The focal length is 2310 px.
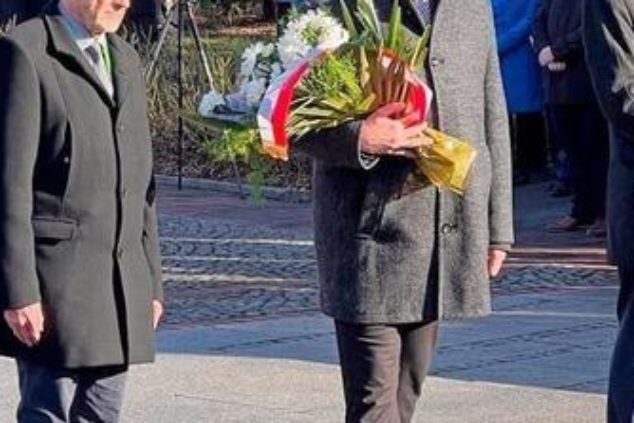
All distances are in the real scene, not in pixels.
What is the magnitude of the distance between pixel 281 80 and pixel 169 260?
22.5 feet

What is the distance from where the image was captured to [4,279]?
627 centimetres

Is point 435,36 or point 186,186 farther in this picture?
point 186,186

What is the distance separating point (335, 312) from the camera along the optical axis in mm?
6661

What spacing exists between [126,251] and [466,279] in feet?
3.26

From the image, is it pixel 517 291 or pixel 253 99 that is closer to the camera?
pixel 253 99

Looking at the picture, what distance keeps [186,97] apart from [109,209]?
1151 cm

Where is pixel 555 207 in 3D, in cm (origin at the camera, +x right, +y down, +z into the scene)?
(158, -3, 1534)

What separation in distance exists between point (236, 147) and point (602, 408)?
2.76m

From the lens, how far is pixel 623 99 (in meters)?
7.19

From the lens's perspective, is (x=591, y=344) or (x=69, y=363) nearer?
(x=69, y=363)

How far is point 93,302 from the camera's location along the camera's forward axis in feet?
21.0

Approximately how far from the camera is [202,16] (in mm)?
29783

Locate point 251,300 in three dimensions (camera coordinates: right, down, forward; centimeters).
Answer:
(-34, 46, 1189)

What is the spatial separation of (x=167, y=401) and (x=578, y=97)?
5992 millimetres

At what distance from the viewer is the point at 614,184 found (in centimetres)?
739

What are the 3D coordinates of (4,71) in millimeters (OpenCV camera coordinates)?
(-864, -388, 6384)

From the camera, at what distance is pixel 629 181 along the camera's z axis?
24.0 feet

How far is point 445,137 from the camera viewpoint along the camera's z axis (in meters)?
6.50

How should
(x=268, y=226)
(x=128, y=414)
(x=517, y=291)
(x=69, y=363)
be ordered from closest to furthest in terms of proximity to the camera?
(x=69, y=363), (x=128, y=414), (x=517, y=291), (x=268, y=226)

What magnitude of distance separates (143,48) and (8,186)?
14.0 m

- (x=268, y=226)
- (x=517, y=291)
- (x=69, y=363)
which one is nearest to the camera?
(x=69, y=363)

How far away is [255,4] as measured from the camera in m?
30.3
